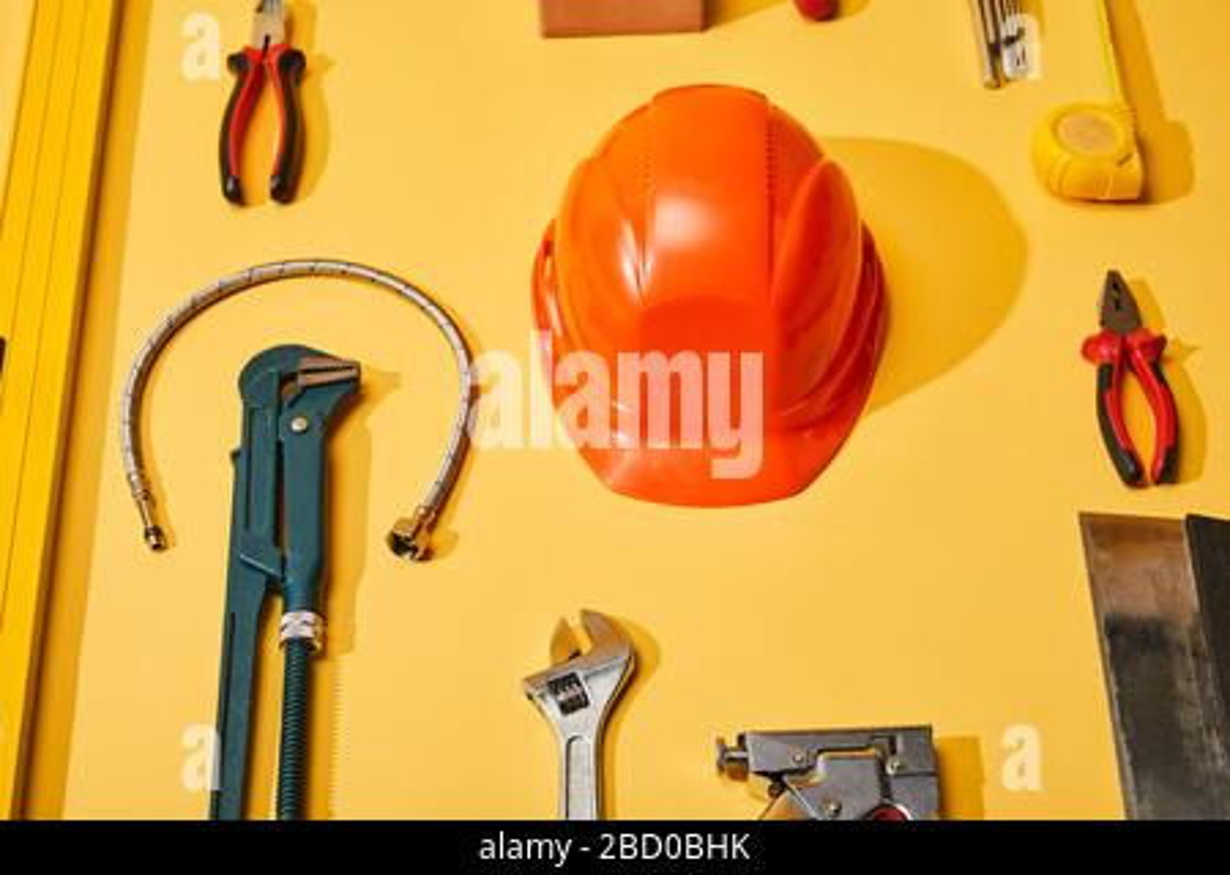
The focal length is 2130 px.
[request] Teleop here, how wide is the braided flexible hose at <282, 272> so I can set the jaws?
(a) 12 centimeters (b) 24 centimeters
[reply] b
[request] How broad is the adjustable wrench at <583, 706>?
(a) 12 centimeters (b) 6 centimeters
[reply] b
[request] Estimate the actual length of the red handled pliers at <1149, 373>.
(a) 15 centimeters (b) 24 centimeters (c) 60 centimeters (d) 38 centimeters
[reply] a
